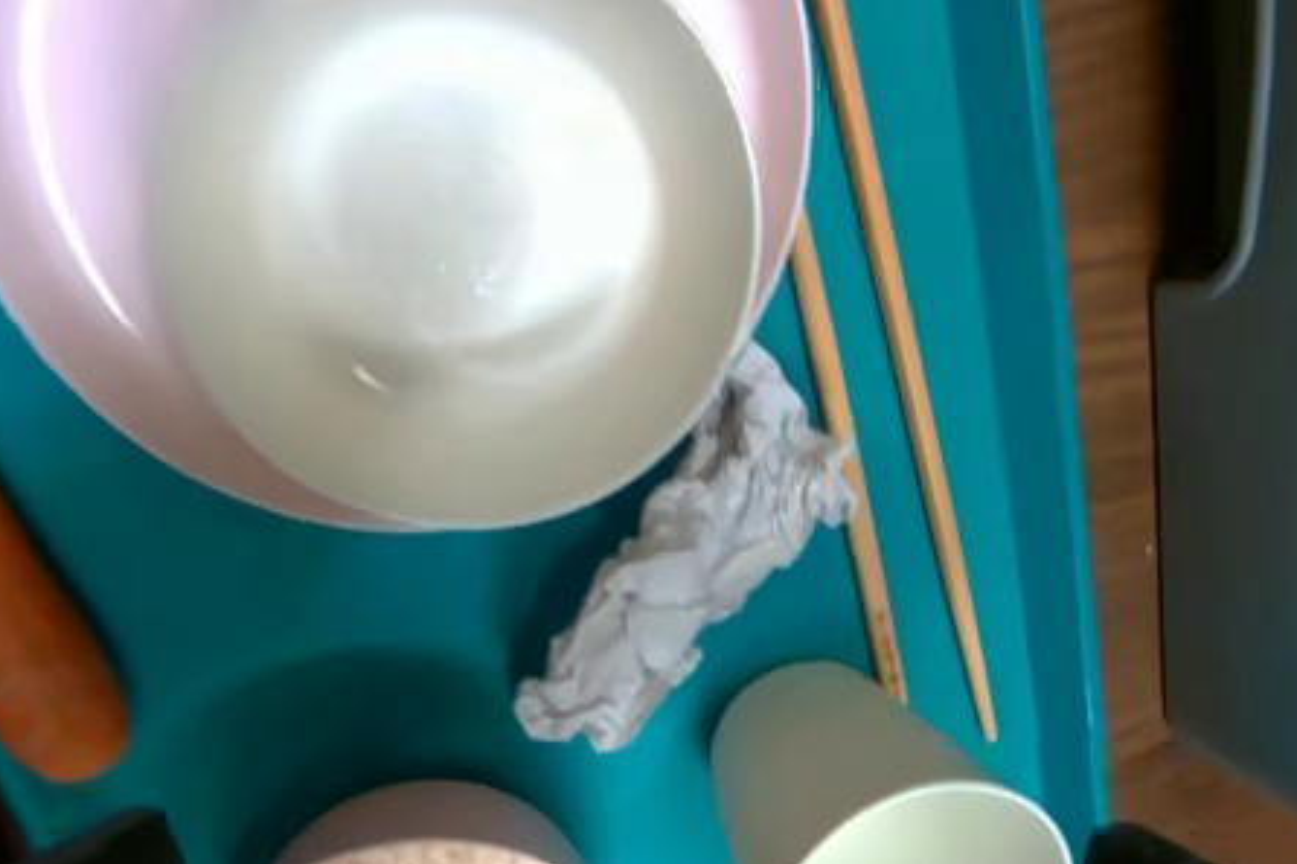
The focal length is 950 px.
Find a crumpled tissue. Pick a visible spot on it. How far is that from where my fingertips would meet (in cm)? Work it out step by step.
Where the fingertips would meet: at (624, 858), depth ≈ 9.5 cm
Crumpled tissue: at (676, 565), depth ≈ 22.3 cm
Ahead = object depth − fingertip depth = 22.3 − 9.5 = 12.8 cm
Right of the fingertips ≈ 1.1 cm
Down from the fingertips ≈ -2.4 cm
Straight-line distance = √(ahead² + right² + down²) = √(12.8² + 1.1² + (-2.4)²) = 13.1 cm
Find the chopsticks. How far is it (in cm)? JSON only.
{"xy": [905, 376], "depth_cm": 25.8}
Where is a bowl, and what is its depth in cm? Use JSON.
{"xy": [440, 260], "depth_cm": 22.7}
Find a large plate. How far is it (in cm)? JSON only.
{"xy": [7, 274], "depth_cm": 19.9}
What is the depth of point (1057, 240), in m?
0.24
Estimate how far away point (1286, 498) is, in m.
0.25
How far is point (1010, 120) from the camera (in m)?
0.23
